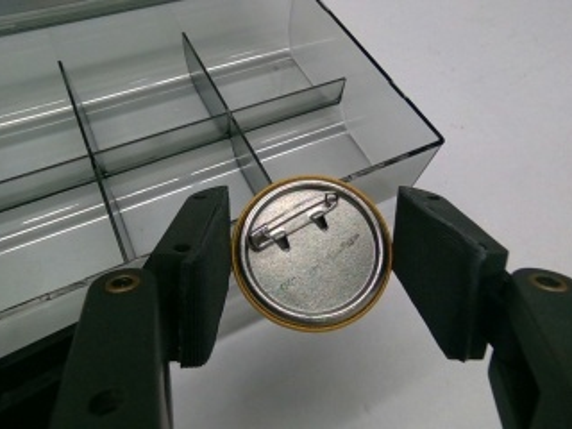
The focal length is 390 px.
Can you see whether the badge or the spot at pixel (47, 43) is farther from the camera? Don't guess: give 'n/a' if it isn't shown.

The spot at pixel (47, 43).

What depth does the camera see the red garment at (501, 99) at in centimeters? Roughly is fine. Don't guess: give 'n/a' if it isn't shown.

n/a

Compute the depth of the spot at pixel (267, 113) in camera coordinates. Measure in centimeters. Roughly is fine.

18 centimeters.

